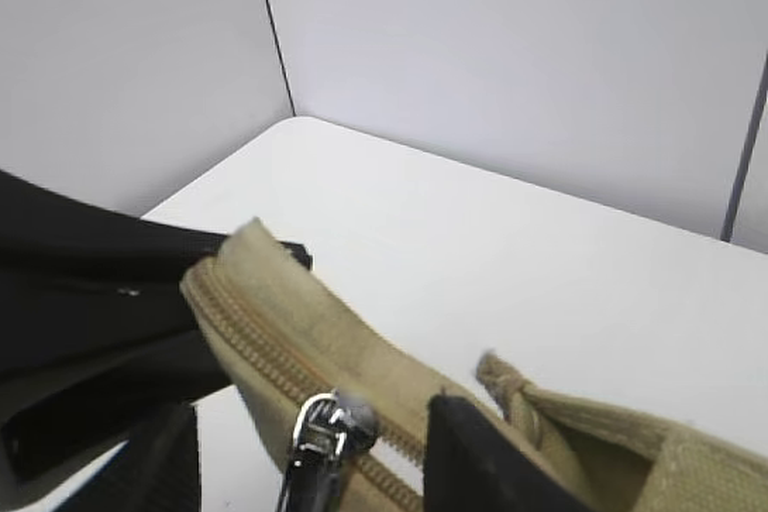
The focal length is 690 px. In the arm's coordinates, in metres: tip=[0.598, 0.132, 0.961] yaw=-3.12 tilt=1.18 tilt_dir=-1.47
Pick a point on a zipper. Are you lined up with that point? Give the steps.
Zipper: pixel (275, 360)
Going straight down, the gripper lands at: (315, 464)
Offset right in the image: about -0.006 m
Offset up in the image: about 0.017 m
Image right, in the arm's axes = (cos(yaw), sin(yaw)) = (cos(-3.12), sin(-3.12)) = (-1.000, -0.022)
Image up, in the arm's axes = (-sin(yaw), cos(yaw)) = (0.022, -1.000)
Move = offset right * image right + offset up * image up = -0.006 * (-1.000, -0.022) + 0.017 * (0.022, -1.000) = (0.006, -0.017) m
Goal = tip + move = (0.598, 0.132) + (0.006, -0.017) = (0.604, 0.115) m
Length of the move = sqrt(0.006^2 + (-0.017)^2) = 0.018 m
Lined up (within 0.02 m)? 0.018 < 0.02, so yes
